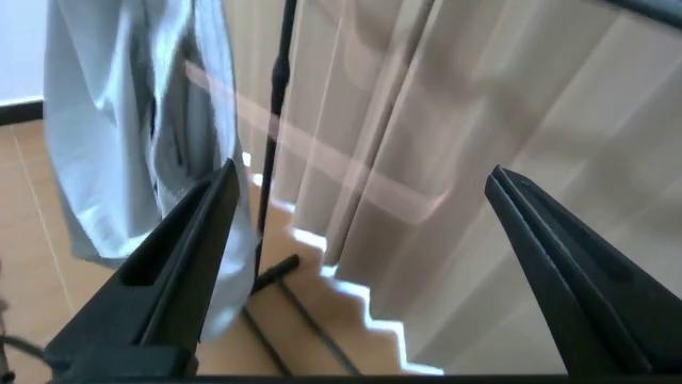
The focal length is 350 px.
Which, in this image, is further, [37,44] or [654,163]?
[37,44]

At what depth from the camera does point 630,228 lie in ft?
1.87

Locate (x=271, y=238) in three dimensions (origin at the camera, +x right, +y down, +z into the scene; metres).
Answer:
(-0.257, 0.170, 1.307)

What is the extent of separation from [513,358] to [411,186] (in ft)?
1.73

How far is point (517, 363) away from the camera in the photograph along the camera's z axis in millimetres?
890

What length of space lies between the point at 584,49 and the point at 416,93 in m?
0.30

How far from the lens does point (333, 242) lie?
1.23 meters

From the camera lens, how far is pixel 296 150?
3.811 ft

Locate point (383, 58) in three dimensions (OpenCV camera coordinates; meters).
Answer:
(0.094, -0.293, 0.751)

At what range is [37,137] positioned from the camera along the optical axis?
1.49 meters

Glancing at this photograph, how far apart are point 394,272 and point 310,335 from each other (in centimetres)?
33.4

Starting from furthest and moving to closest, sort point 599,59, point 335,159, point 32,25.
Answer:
point 32,25, point 335,159, point 599,59

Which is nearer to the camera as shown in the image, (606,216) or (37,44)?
(606,216)

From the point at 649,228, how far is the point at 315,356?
34.75 inches

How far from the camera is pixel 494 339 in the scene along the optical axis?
90.4 centimetres

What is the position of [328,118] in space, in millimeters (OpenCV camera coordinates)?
(-29, -200, 938)

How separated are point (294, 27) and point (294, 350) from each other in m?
0.92

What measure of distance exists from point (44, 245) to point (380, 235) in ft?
3.77

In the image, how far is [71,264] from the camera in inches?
45.50

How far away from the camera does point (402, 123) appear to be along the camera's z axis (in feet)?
2.60

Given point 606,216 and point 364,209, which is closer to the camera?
point 606,216

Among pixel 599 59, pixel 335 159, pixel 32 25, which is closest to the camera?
pixel 599 59

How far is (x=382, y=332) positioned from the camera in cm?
114.0
